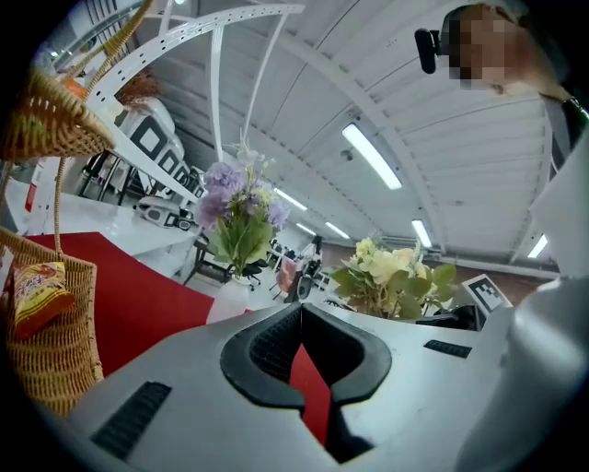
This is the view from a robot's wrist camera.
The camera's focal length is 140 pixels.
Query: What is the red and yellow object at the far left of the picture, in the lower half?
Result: It is a shiny red and yellow packet, which looks like a snack bag, in a wicker basket.
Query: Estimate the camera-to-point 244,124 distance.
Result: Roughly 1.1 metres.
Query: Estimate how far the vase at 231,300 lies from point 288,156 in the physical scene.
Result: Roughly 3.3 metres.
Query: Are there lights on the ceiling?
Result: Yes, several lights.
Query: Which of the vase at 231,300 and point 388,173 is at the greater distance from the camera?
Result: Point 388,173.
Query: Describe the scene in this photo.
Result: A wide, fisheye view shows a large indoor space with a white ceiling and long bright lights. Two bunches of flowers stand beyond the gripper, with a red surface and wicker baskets to the left. A person's face, blurred out, is at the upper right.
